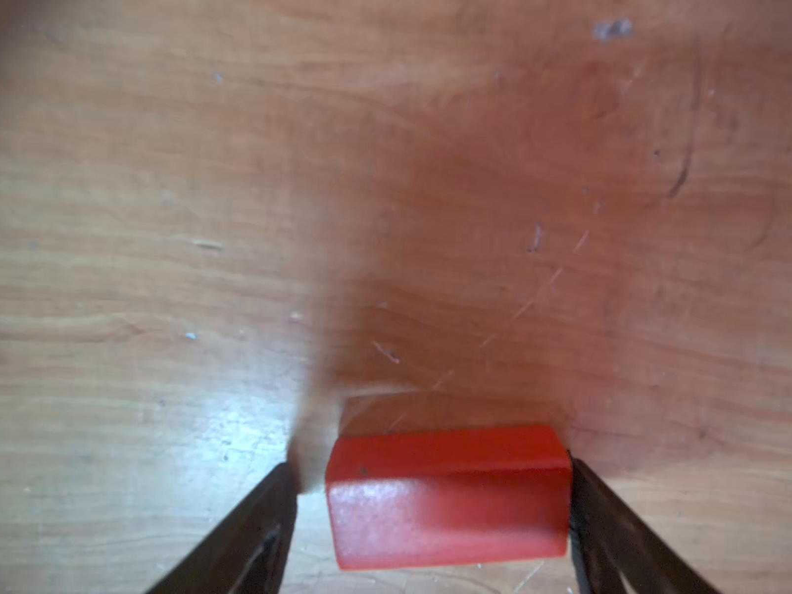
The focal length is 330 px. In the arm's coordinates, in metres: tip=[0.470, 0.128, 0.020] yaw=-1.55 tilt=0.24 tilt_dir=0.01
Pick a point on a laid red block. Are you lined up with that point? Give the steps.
Laid red block: at (444, 498)
Spot straight below the gripper: (432, 482)
Gap right in the image ≈ 0.003 m
Gap up in the image ≈ 0.003 m
Image right, in the arm's axes = (cos(yaw), sin(yaw)) = (cos(-1.55), sin(-1.55)) = (0.021, -1.000)
Image up, in the arm's axes = (-sin(yaw), cos(yaw)) = (1.000, 0.021)
Move = gap right × image right + gap up × image up = 0.003 × (0.021, -1.000) + 0.003 × (1.000, 0.021) = (0.003, -0.003) m
New position = tip + move = (0.470, 0.128) + (0.003, -0.003) = (0.473, 0.125) m
Distance to move = √(0.003² + (-0.003)²) = 0.004 m
Lined up (within 0.02 m)? 0.004 < 0.02, so yes
